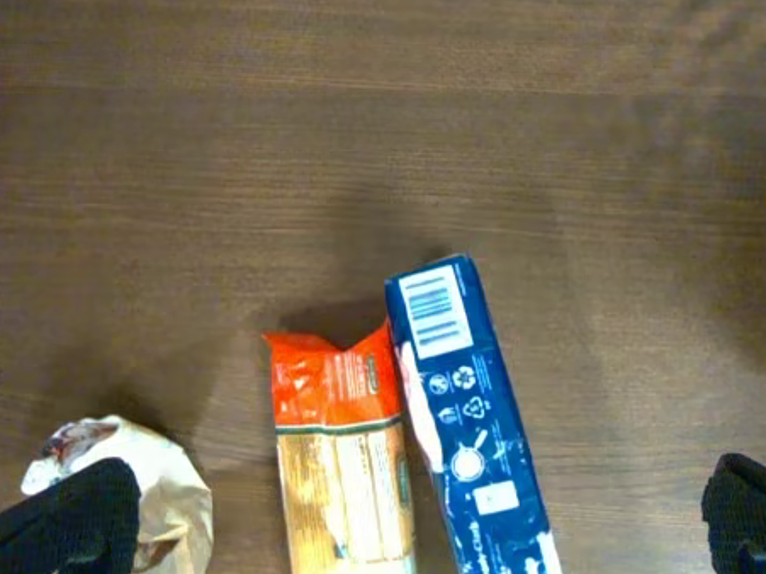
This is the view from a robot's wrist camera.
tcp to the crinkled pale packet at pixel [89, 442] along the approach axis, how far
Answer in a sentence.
Depth-wise, along the approach, the crinkled pale packet at pixel [89, 442] lies in front of the fingers by 18.5 centimeters.
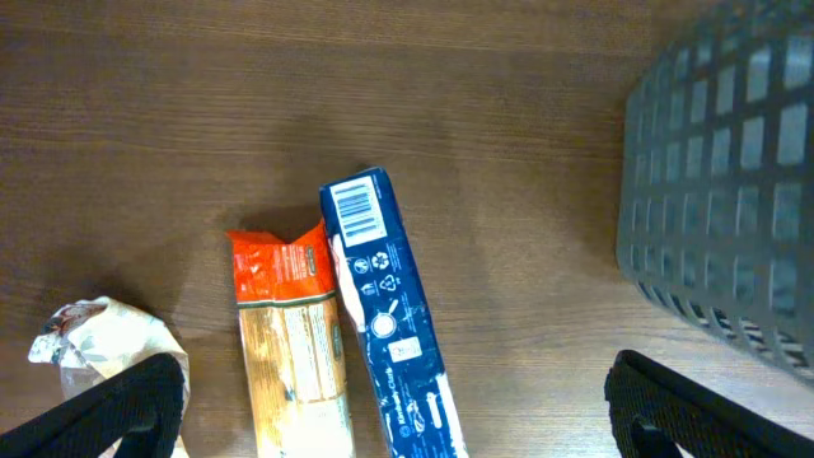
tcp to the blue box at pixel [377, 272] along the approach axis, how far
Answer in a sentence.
Depth-wise, along the approach, the blue box at pixel [377, 272] lies in front of the fingers by 18.2 centimeters.
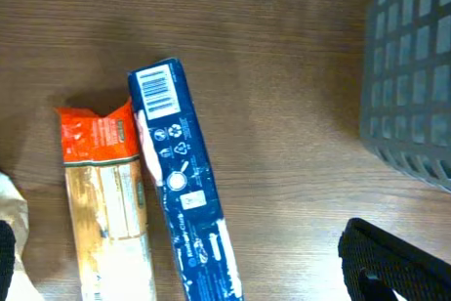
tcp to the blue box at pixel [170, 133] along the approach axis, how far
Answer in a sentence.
Depth-wise, along the approach, the blue box at pixel [170, 133] lies in front of the fingers by 18.8 centimeters.
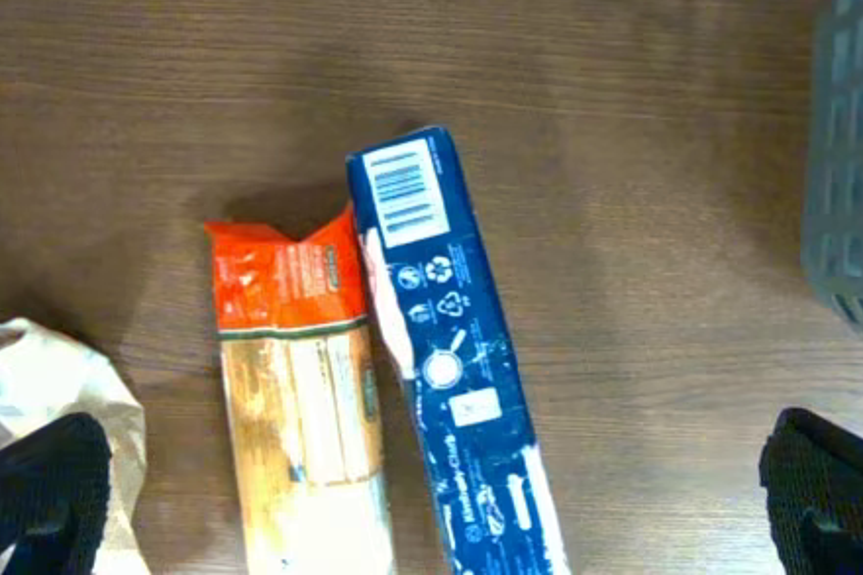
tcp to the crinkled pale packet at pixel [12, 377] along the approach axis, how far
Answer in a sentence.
Depth-wise, along the approach, the crinkled pale packet at pixel [12, 377] lies in front of the fingers by 17.5 centimeters.
